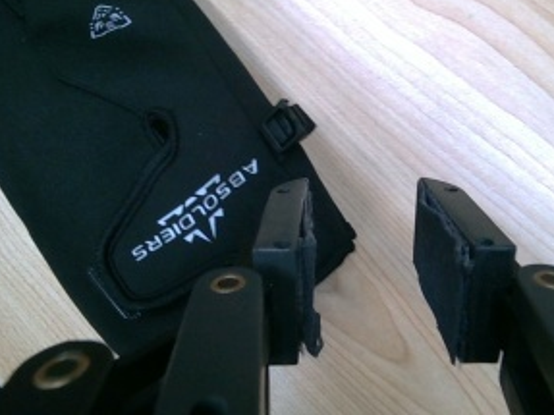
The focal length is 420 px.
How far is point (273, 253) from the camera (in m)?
0.07
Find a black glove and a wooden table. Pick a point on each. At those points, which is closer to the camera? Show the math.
Black glove: pixel (82, 134), depth: about 14.7 cm
Wooden table: pixel (547, 97), depth: about 17.0 cm
Comparison: 14.7 < 17.0
Closer: black glove
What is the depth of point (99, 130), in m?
0.15
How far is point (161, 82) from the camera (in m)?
0.15
